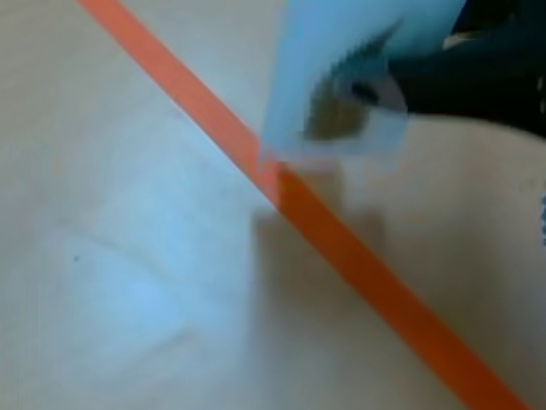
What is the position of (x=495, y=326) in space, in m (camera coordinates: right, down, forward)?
(0.093, 0.051, 0.337)

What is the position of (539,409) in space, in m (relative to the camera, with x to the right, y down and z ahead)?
(0.104, 0.080, 0.319)

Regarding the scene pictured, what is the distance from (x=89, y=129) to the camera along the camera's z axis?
0.37 meters

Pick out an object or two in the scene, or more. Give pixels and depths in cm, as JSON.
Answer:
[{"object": "card", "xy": [372, 16], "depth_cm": 27.6}]

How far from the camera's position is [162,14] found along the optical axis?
0.42m

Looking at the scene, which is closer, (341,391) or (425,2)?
(425,2)

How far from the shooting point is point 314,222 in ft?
1.16

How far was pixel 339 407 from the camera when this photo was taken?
0.31m

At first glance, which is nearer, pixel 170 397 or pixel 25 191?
pixel 170 397

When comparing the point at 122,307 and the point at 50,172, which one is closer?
the point at 122,307

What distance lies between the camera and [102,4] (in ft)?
1.36

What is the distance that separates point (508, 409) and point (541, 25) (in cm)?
15.3

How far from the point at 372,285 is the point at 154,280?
0.09m

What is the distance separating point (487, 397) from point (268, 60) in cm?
19.8

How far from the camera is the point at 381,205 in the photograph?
0.36 meters

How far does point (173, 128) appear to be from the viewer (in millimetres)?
374

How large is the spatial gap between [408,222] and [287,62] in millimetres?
110

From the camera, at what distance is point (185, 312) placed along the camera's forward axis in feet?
1.06
